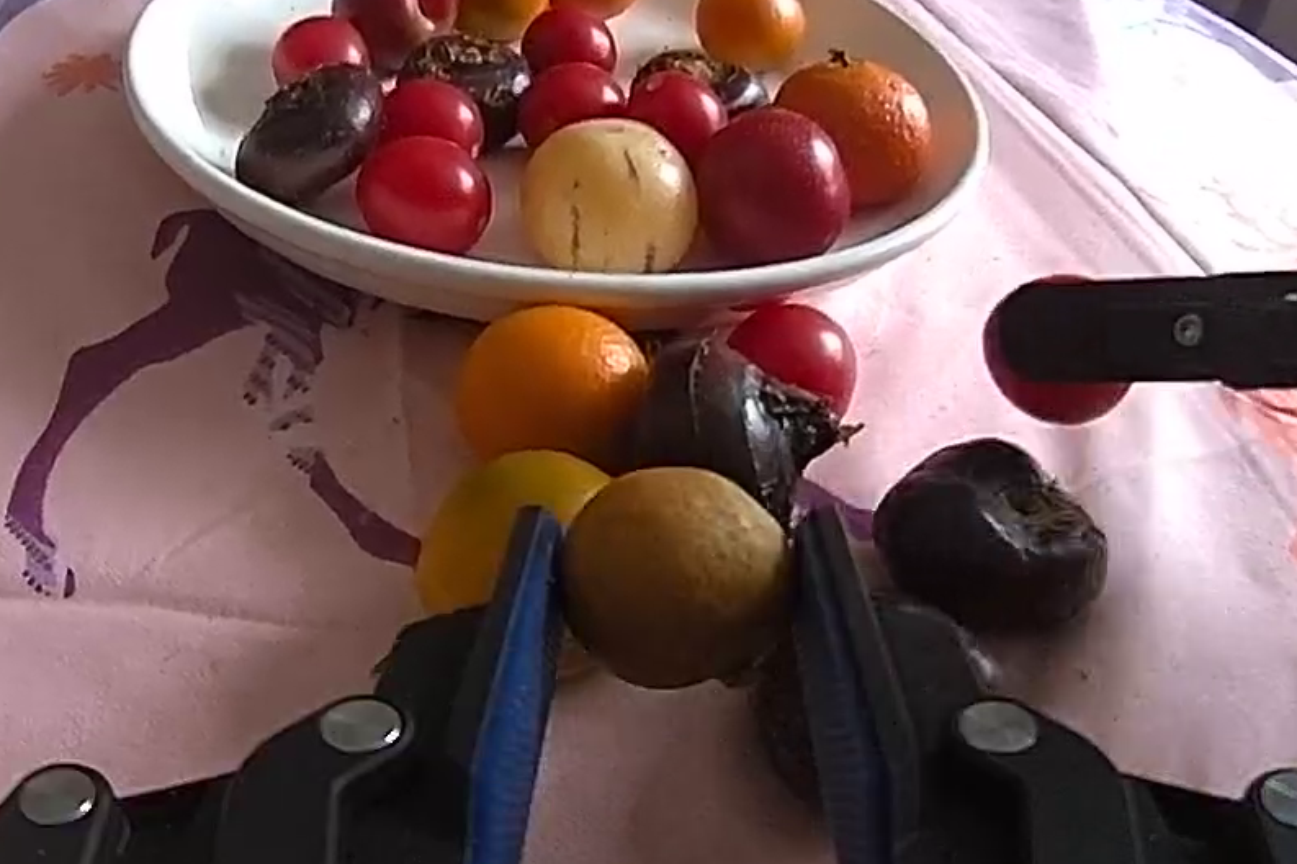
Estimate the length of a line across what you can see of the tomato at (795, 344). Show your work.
True size ≈ 2.7 cm
Edges: (744, 316), (856, 377)
Apparent size = sqrt((856 - 744)^2 + (377 - 316)^2) = 128 px
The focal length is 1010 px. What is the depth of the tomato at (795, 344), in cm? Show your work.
Depth = focal length * true size / apparent size = 1010 * 2.7 / 128 = 21.3 cm
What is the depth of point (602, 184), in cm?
22.2
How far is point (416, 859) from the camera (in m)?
0.066
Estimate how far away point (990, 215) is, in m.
0.314
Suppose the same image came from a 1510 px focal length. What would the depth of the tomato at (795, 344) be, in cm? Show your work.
Depth = focal length * true size / apparent size = 1510 * 2.7 / 128 = 31.9 cm
